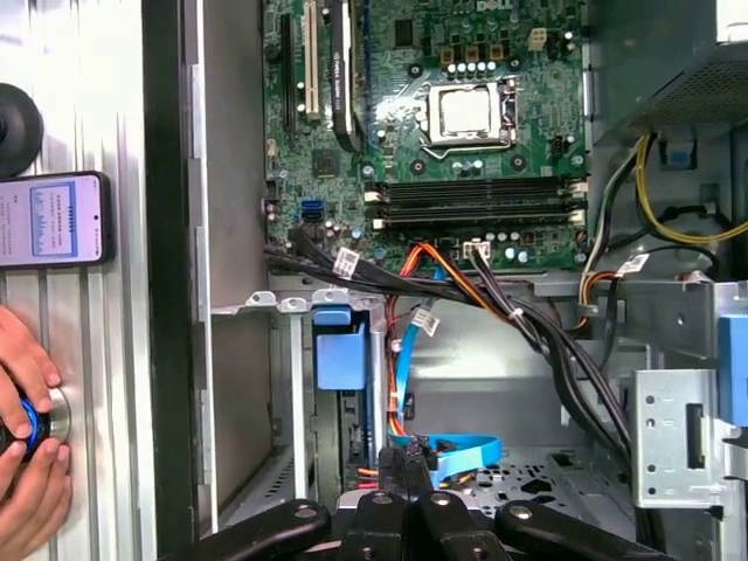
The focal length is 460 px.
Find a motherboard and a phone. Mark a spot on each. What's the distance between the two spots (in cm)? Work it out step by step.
Motherboard: at (424, 119), depth ≈ 35.2 cm
Phone: at (55, 222), depth ≈ 38.8 cm
Difference across the image ≈ 31.8 cm
Depth difference = 38.8 − 35.2 = 3.6 cm
Straight-line distance = √(difference across the image² + depth difference²) = √(31.8² + 3.6²) = 32.0 cm
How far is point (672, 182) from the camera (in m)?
0.344
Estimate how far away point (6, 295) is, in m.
0.407
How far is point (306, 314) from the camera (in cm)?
22.5
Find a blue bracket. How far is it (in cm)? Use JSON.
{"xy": [731, 326], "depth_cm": 18.9}
